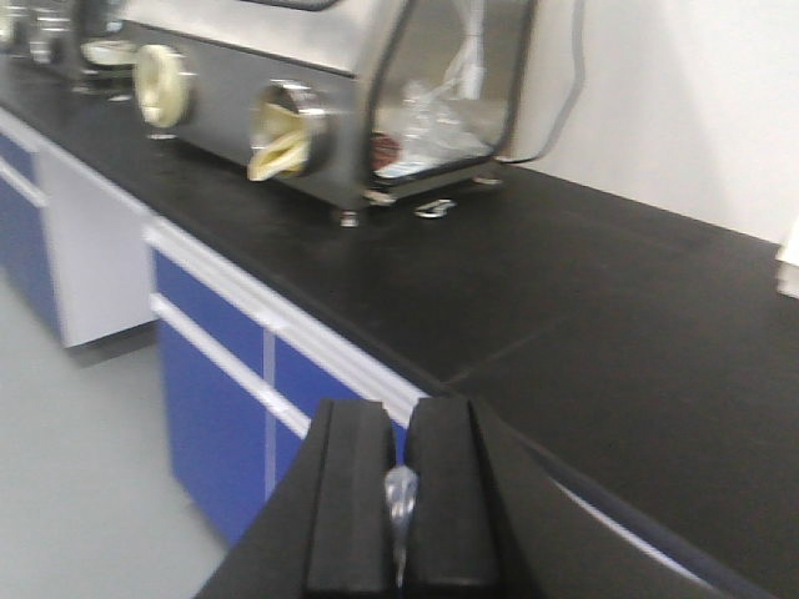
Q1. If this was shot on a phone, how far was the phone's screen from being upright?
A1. Around 29 deg

